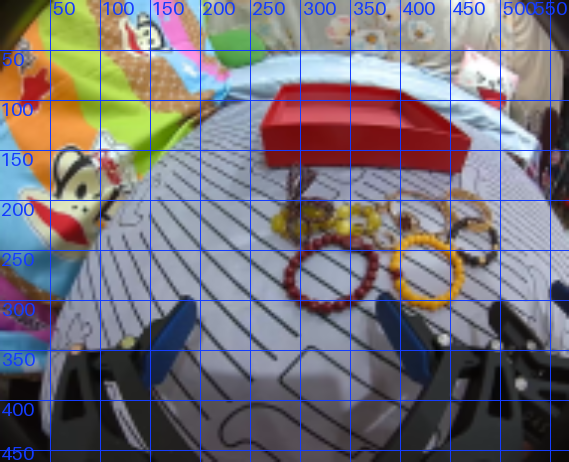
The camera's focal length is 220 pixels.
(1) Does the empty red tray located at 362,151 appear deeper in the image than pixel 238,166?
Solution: no
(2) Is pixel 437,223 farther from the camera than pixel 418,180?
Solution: no
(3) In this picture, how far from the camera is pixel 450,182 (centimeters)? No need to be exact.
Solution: 19 cm or so.
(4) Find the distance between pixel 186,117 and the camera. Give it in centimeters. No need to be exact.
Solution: Approximately 38 cm.
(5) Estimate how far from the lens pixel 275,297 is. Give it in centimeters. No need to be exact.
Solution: That's 13 cm.
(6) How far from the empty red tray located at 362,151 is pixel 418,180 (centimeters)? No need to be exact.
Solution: ~7 cm
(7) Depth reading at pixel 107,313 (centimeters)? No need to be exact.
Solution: About 12 cm.
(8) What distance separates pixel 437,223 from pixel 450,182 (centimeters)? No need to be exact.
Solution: It's about 8 cm.
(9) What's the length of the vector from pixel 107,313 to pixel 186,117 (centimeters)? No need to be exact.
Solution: Somewhere around 40 cm.
